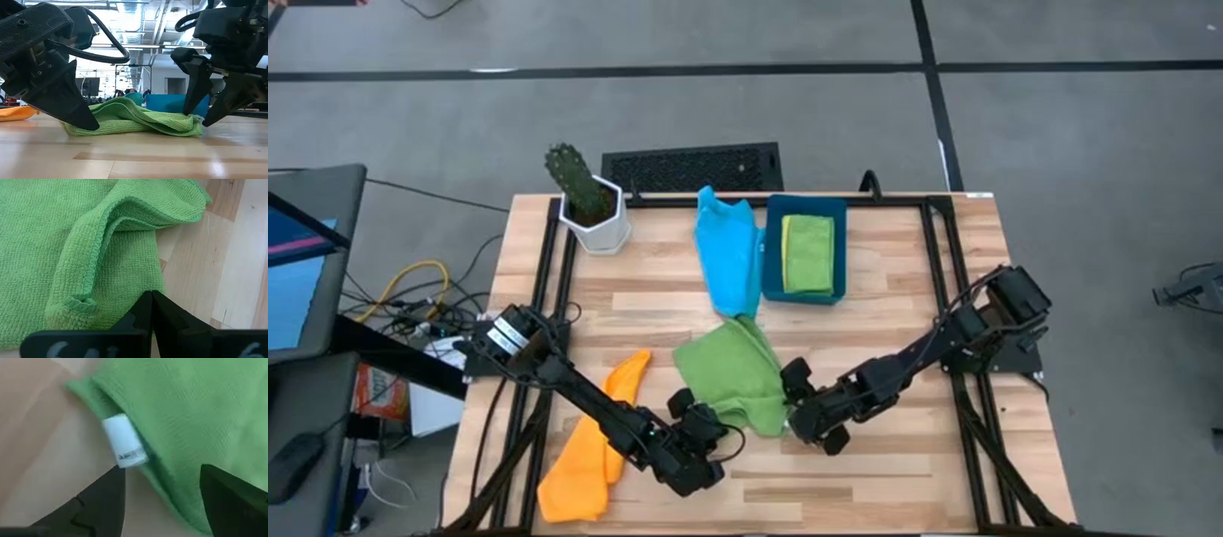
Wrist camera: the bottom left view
Operator: What depth would a depth sensor at the camera report for the small white tag seen at (124, 447)?
[A] 46.2 centimetres
[B] 5.5 centimetres
[C] 11.2 centimetres
[D] 22.7 centimetres
Robot: C
Operator: left or right for the small white tag seen at (124, 447)
[A] right
[B] left
Robot: B
